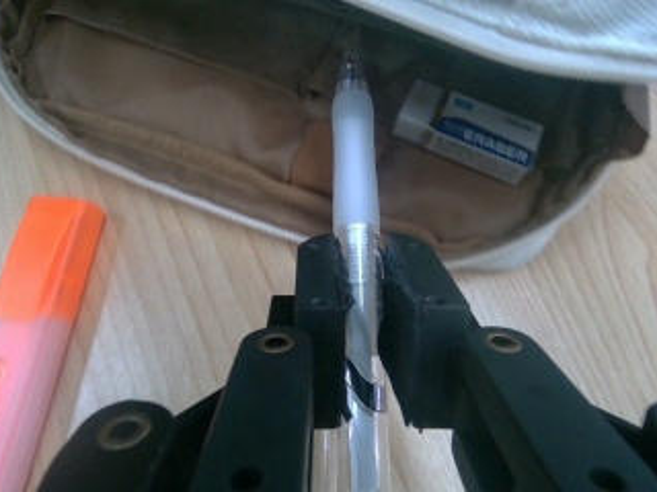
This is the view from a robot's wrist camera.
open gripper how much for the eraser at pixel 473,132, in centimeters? 2 centimeters.
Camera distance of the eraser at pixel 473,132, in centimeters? 13 centimeters.
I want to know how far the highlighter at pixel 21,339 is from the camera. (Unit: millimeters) 131 millimeters.
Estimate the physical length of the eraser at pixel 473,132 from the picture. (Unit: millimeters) 42 millimeters.
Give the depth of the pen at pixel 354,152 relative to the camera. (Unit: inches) 4 inches.
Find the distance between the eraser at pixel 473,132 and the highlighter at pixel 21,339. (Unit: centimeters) 15 centimeters.
